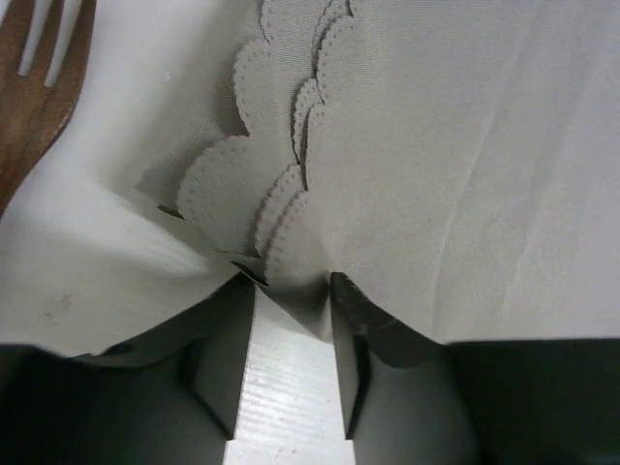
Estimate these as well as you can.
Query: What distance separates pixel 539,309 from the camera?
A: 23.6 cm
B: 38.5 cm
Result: A
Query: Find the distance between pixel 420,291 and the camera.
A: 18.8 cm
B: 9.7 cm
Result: A
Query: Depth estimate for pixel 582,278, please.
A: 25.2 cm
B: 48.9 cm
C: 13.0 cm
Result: A
